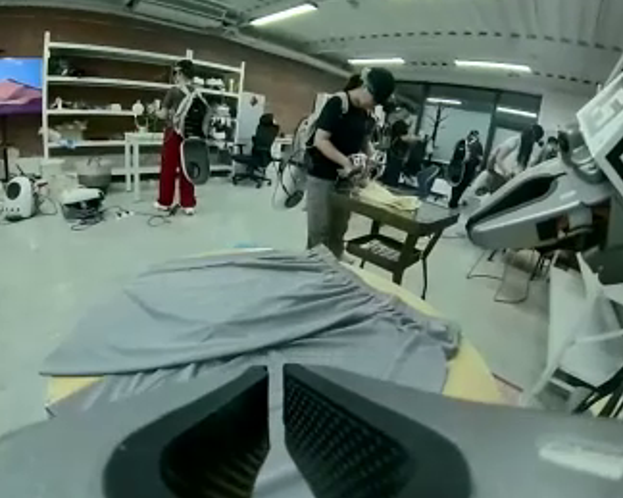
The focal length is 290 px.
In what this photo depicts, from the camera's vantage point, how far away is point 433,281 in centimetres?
233.0

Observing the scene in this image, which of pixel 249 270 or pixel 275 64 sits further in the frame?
pixel 275 64

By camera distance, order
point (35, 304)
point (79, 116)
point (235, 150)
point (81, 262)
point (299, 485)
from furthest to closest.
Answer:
point (235, 150), point (79, 116), point (81, 262), point (35, 304), point (299, 485)

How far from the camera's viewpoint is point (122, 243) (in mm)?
1981

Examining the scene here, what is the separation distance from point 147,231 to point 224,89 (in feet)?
10.346

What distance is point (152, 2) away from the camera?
2664mm

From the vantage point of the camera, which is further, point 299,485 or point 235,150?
point 235,150

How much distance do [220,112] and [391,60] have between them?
11.043ft

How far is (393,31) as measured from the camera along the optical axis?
13.245ft

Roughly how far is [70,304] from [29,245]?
3.218 ft

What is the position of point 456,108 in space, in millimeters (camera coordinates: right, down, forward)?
(2979, -2736, 5242)

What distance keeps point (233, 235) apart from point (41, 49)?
12.466 ft

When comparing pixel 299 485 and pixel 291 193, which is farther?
pixel 291 193

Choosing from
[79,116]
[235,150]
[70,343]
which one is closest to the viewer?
[70,343]

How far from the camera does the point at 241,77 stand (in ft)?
13.908

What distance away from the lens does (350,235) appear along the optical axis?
10.043ft

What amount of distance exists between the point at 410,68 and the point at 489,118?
5.972ft

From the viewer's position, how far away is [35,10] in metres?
2.017

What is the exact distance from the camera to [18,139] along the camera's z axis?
2521 millimetres

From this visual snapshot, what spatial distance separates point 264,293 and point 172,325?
0.532 feet

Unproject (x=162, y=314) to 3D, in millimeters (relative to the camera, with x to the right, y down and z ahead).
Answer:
(-208, 96, 373)

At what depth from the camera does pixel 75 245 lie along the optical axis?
178.7 centimetres

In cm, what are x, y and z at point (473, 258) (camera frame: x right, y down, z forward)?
(172.6, 12.0, 295.9)
